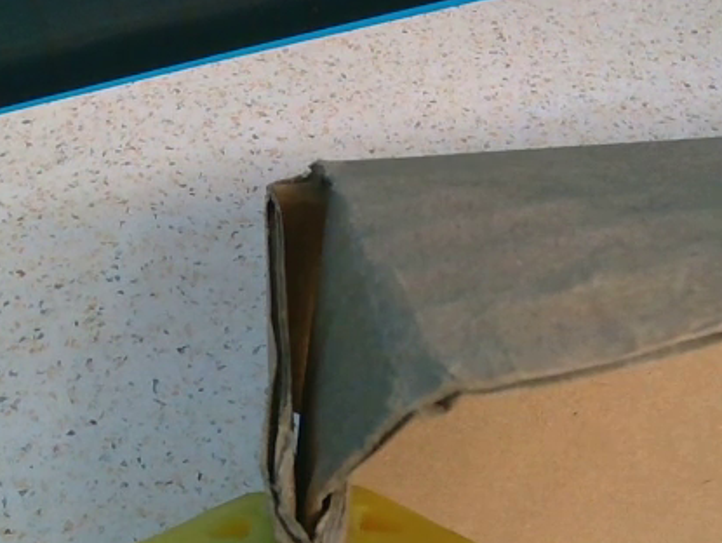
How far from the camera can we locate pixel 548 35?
0.41 meters

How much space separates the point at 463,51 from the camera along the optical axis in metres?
0.40

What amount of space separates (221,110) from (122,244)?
9.7 cm

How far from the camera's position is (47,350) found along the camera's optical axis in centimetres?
25.7

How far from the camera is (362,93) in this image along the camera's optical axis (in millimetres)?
367

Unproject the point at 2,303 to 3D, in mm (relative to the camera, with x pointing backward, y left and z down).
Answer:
(-266, 148, 13)

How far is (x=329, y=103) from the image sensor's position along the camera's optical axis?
0.36m

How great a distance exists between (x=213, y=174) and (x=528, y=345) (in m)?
0.27

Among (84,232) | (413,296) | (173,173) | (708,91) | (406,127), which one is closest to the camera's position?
(413,296)

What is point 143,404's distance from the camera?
24.9 cm

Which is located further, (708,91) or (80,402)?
(708,91)

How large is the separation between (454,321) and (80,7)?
33.6 centimetres

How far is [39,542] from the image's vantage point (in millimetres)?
215

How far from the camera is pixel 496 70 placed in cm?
39.0

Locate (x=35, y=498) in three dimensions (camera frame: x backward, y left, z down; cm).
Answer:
(-22.3, 11.3, 7.9)

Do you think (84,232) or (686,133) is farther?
(686,133)
